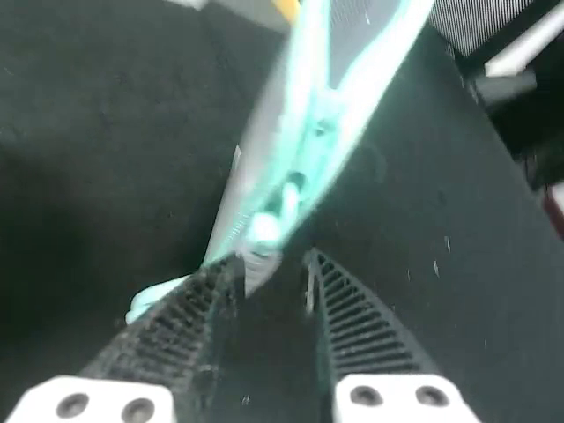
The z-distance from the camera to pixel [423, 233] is 0.38 m.
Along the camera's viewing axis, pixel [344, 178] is 0.36 m out.
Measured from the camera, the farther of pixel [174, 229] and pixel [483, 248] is pixel [483, 248].
